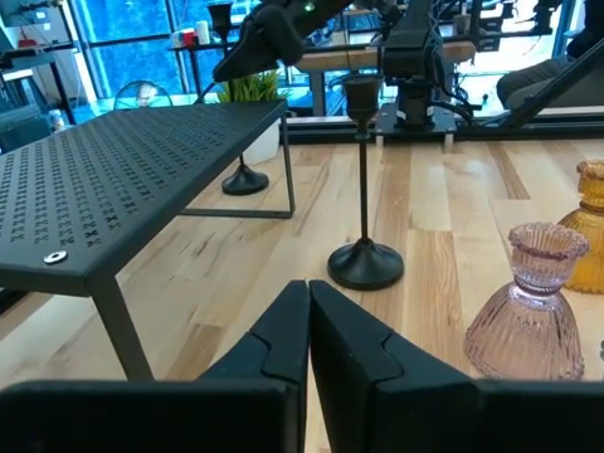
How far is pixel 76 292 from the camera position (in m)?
0.169

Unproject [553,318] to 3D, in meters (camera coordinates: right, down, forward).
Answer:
(0.154, 0.057, 0.261)

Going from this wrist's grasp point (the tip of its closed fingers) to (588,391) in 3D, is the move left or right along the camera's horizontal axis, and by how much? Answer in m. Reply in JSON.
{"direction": "right", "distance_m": 0.023}

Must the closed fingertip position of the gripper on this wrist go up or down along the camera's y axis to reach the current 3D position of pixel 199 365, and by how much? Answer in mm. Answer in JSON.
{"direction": "down", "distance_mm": 84}

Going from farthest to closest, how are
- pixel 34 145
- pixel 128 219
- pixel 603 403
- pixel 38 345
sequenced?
pixel 34 145 > pixel 38 345 > pixel 128 219 > pixel 603 403

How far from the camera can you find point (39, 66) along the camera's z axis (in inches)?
132.58

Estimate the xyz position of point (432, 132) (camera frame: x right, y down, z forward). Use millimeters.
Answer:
(215, -156, 696)

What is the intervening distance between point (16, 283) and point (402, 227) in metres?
0.375

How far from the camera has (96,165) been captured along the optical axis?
0.973ft

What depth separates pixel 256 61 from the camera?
1.466 ft

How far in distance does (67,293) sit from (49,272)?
1.2cm

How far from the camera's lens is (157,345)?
32.0 centimetres

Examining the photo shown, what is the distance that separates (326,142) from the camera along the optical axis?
2.491 ft

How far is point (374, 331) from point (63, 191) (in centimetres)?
24.7

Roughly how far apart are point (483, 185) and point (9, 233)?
517mm

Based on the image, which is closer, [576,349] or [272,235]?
[576,349]

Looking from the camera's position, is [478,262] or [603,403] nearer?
[603,403]

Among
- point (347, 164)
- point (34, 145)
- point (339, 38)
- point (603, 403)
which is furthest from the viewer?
point (339, 38)

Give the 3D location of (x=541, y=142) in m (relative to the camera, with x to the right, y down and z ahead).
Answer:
(0.376, -0.132, 0.668)

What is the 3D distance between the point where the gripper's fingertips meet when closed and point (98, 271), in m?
0.108

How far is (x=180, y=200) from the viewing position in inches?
9.41

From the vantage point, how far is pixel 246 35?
42.5 centimetres

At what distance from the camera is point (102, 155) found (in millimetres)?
320

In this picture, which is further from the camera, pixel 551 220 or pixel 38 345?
pixel 551 220

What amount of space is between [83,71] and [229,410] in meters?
4.551

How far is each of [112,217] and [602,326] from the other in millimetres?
343

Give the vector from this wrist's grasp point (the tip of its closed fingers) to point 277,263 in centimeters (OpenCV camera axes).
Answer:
(-2.8, 1.8, 30.5)
